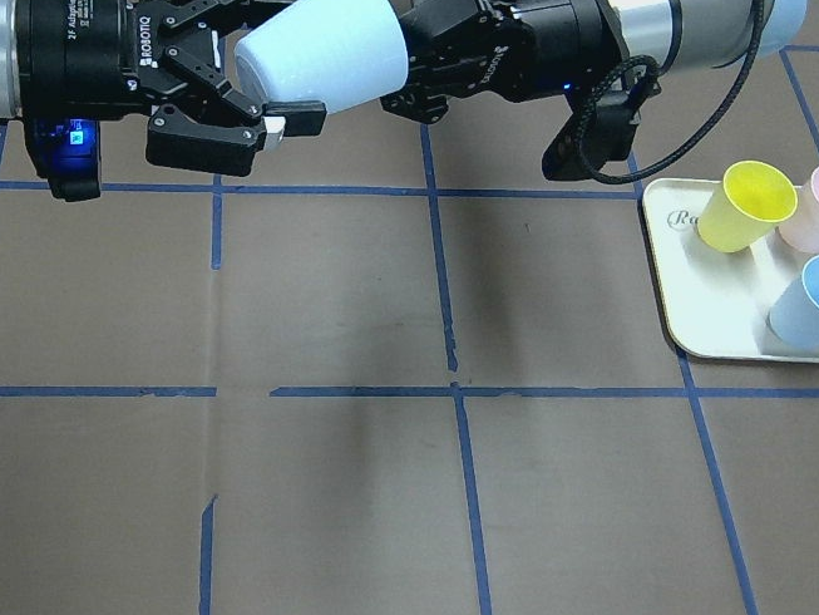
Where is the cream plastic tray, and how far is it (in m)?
(715, 305), 0.918 m
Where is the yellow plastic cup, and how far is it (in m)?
(743, 210), 0.899 m
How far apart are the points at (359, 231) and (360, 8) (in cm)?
46.7
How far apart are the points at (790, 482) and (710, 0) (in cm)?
50.6
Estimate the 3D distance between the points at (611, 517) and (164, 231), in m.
0.526
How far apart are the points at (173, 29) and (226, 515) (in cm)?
46.3
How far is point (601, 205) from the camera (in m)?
0.984
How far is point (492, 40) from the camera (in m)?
0.550
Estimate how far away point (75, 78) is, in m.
0.475
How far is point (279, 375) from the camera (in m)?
0.864
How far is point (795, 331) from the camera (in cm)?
87.8
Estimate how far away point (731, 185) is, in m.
0.928
